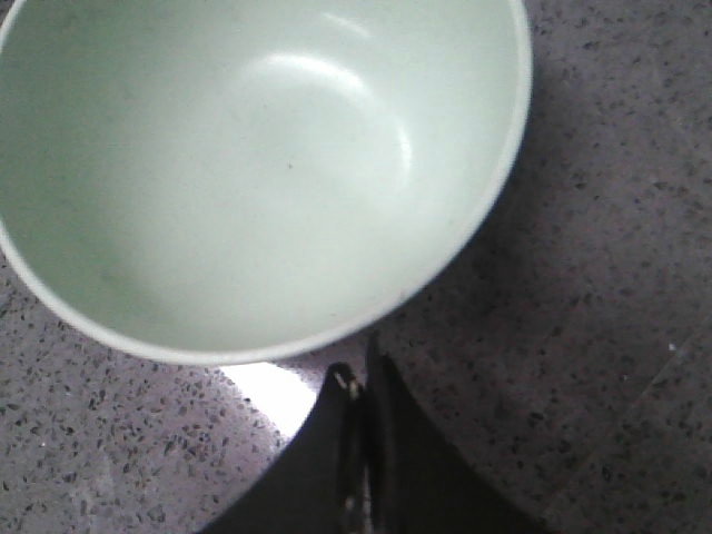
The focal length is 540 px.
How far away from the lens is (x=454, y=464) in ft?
0.249

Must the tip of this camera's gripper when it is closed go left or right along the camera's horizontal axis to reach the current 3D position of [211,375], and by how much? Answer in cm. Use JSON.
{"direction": "left", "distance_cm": 4.5}

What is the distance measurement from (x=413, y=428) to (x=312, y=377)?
0.248 ft

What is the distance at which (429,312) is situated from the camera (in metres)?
0.158

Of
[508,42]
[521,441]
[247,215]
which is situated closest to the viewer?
[508,42]

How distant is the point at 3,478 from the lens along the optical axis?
0.165 meters

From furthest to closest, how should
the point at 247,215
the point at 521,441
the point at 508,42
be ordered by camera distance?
the point at 247,215
the point at 521,441
the point at 508,42

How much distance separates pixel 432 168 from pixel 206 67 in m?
0.083

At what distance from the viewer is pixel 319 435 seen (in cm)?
8.4

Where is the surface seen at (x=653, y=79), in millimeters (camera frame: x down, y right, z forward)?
(-52, 87, 164)

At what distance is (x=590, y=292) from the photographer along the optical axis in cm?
15.2

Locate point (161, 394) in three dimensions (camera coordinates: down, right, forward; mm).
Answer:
(41, -59, 164)

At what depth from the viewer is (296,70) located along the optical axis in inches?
7.09

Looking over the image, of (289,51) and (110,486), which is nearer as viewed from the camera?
(110,486)

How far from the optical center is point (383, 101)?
17.1cm

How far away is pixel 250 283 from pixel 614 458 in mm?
109

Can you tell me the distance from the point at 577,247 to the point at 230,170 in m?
0.108

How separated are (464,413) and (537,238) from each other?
0.177 feet

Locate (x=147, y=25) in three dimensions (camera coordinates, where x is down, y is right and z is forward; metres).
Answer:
(-0.068, -0.063, 0.163)

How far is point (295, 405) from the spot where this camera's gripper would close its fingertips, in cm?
4.5

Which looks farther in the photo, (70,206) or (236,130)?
(236,130)

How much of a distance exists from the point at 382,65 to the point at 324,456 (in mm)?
129

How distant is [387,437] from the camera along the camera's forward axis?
0.273 feet

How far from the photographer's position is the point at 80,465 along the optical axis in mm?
162

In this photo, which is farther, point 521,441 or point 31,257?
point 521,441

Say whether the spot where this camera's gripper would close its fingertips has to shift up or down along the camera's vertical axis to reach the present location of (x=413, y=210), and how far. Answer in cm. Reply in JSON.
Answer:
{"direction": "up", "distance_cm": 4.5}

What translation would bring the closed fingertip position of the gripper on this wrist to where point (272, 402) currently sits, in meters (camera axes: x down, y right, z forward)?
(0.011, -0.026, 0.040)
